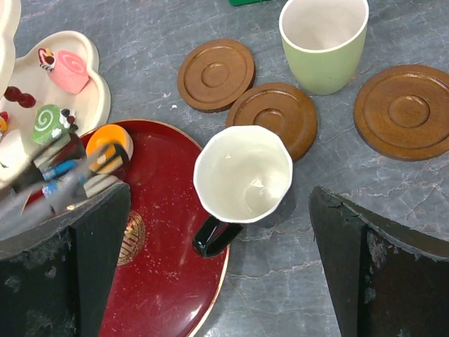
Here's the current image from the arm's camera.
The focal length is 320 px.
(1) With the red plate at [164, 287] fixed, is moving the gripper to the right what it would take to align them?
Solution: nope
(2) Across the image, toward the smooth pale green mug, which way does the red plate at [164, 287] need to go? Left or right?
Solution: right
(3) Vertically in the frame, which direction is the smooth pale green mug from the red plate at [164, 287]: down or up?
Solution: up
